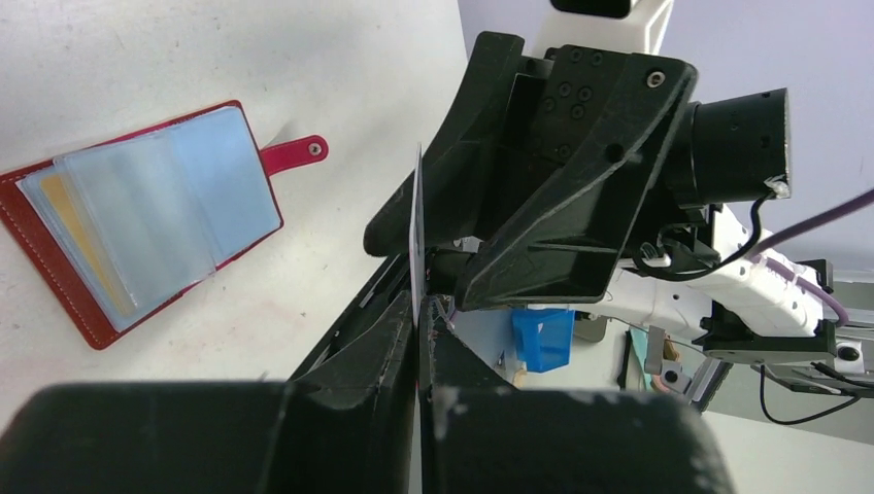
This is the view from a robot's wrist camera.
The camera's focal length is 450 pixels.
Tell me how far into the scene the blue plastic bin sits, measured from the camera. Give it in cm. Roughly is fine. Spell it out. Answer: Ninety-three centimetres
